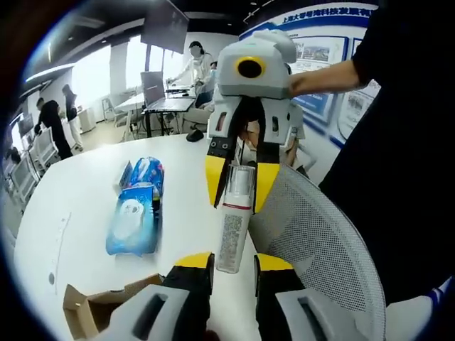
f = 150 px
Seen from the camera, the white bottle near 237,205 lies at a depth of 14.2 centimetres.
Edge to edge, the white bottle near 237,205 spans 2.5 centimetres.
